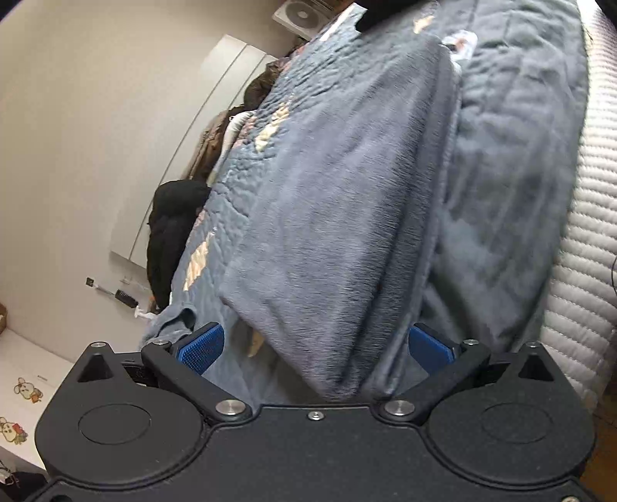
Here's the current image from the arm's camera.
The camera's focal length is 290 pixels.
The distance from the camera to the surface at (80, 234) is 151.1 centimetres.
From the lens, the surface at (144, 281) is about 178.4 centimetres away.
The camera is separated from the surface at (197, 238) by 111.5 centimetres.
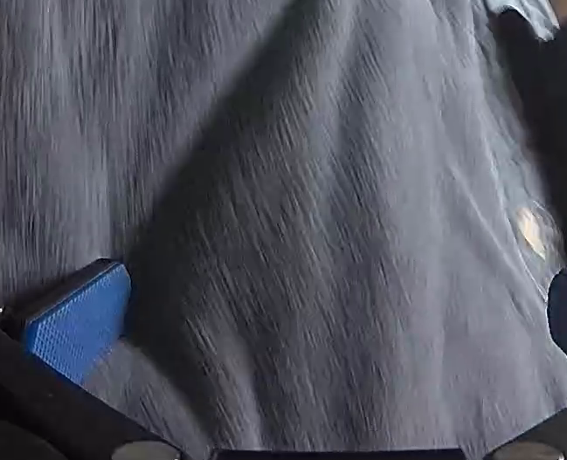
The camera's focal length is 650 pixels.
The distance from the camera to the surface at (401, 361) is 20.8 centimetres.
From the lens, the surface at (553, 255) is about 59.7 centimetres away.
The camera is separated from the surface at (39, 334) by 9.9 centimetres.
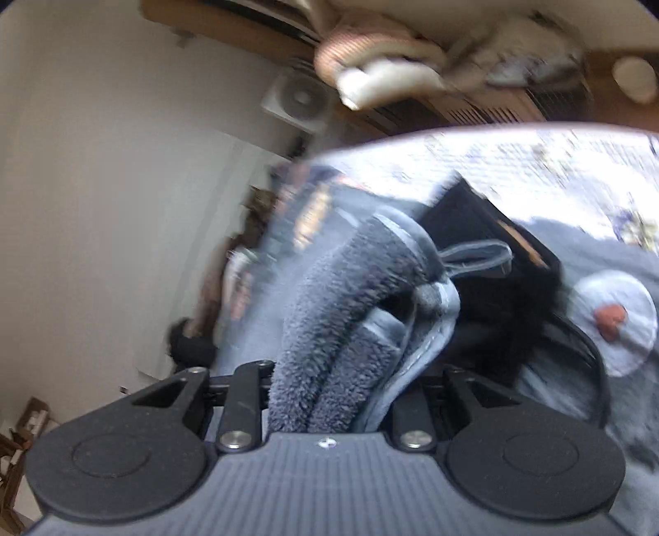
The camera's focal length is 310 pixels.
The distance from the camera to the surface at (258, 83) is 147.9 centimetres.
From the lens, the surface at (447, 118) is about 87.1 centimetres away.
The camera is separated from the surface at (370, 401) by 7.8 centimetres.
